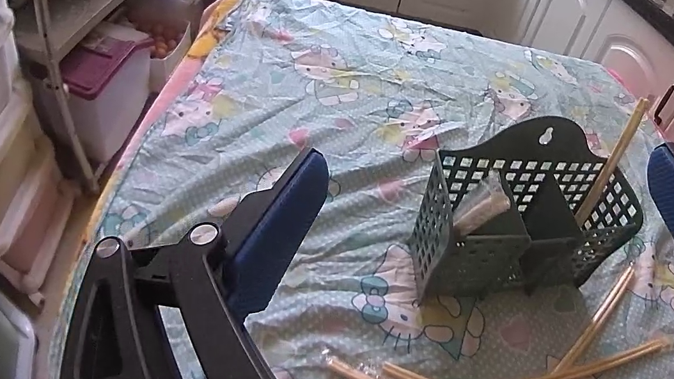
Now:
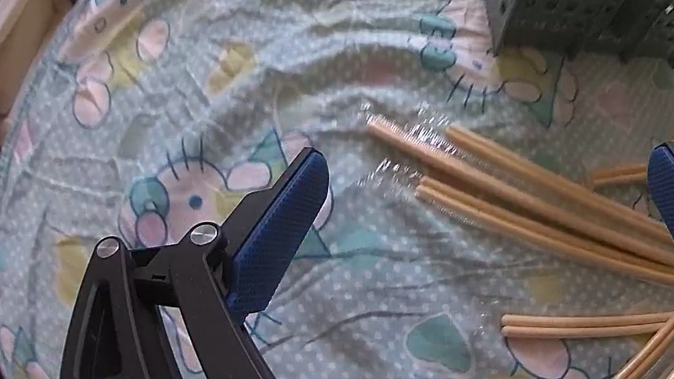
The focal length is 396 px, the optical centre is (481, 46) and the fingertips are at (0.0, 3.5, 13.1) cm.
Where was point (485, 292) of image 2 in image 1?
out of view
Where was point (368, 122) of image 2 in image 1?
[328, 361]
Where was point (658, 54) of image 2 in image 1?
[562, 282]
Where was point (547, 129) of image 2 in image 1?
[457, 361]
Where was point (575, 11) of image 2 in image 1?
[477, 276]
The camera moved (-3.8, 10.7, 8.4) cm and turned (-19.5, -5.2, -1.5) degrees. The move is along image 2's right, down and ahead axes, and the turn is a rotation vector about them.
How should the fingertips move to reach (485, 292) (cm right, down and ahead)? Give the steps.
Match in image 1: out of view, so can't triangulate
Depth by eye ~ 15.5 cm
Right of the camera ~ 0.2 cm
Down from the camera ~ 11.2 cm
Offset = (right, down, depth) - fingertips = (0.2, 11.2, 15.5) - (0.0, 3.5, 13.1) = (0.2, 7.7, 2.4) cm
Between the fingers? no
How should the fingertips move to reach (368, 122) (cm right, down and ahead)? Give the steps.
Match in image 1: (328, 361)
Lens distortion: too large to triangulate
Depth by eye ~ 19.4 cm
Right of the camera ~ -5.8 cm
Down from the camera ~ 3.9 cm
Offset = (right, down, depth) - fingertips = (-5.8, 3.9, 19.4) - (0.0, 3.5, 13.1) = (-5.8, 0.4, 6.3) cm
Between the fingers? no
